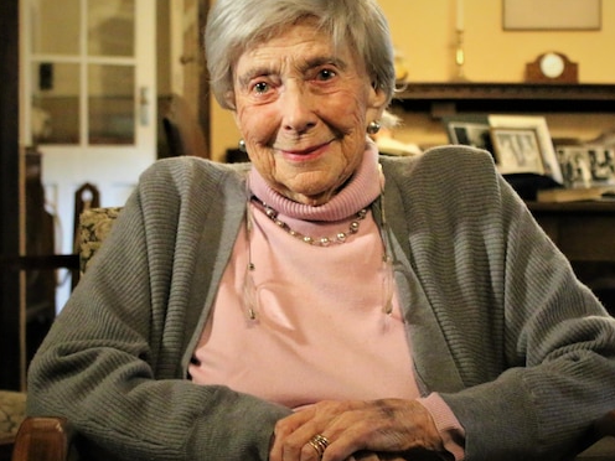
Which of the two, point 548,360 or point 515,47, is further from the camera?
point 515,47

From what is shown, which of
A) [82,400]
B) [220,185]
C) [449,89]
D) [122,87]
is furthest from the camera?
[122,87]

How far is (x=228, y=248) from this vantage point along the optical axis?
5.32 feet

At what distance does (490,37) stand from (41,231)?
2369 mm

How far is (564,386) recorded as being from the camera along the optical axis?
4.73 ft

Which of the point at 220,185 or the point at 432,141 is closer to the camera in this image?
the point at 220,185

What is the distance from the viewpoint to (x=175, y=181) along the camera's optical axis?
1.67 m

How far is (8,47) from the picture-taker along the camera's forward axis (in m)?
3.19

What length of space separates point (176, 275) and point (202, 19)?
13.4ft

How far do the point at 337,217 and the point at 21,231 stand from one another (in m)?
1.80

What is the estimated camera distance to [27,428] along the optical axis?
50.1 inches

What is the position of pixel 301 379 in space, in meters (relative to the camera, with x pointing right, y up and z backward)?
(-0.01, -0.19, -1.51)

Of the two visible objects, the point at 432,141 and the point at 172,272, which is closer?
the point at 172,272

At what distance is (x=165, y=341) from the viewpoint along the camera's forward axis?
1555 millimetres

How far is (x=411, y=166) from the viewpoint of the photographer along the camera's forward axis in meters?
1.72

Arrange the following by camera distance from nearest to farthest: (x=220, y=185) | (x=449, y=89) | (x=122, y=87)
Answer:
(x=220, y=185)
(x=449, y=89)
(x=122, y=87)

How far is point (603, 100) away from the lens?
556cm

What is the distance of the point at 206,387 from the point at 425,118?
14.0 feet

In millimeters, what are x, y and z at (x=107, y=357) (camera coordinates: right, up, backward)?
(-243, -154, -1461)

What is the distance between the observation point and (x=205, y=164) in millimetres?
1714

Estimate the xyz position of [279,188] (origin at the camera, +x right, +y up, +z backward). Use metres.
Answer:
(-0.04, 0.06, -1.66)

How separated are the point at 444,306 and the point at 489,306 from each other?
0.07 meters

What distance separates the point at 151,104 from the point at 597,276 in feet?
11.4
